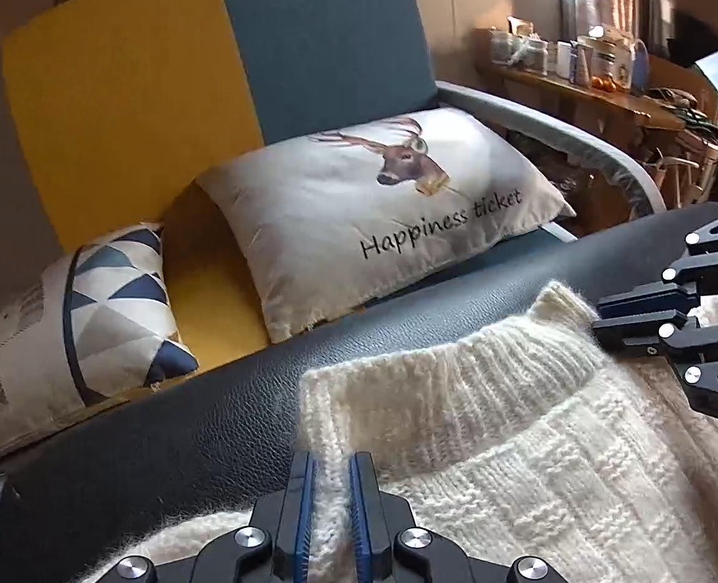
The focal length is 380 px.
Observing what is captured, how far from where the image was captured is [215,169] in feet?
1.848

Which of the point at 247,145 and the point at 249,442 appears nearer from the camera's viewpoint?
the point at 249,442

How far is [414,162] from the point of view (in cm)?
52.1

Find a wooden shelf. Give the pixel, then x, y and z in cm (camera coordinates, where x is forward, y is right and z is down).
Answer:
(577, 88), at (78.0, 57.7, -56.4)

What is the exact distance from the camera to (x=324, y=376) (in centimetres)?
12.8

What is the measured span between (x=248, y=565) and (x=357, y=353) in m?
0.118

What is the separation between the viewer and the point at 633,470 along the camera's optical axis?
4.02 inches

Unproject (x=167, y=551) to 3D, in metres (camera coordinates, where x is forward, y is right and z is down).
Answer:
(0.084, -0.058, 0.077)

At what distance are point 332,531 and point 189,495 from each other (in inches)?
2.64

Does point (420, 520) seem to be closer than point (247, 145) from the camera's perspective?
Yes

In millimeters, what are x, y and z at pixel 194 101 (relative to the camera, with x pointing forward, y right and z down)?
(524, -255, -323)

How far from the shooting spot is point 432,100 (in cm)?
70.8

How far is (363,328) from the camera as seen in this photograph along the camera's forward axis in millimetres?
189

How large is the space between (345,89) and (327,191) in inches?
11.22

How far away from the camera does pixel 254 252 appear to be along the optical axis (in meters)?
0.471

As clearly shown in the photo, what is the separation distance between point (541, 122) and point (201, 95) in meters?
0.548

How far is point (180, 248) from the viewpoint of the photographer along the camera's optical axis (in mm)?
611

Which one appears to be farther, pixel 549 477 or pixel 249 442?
pixel 249 442
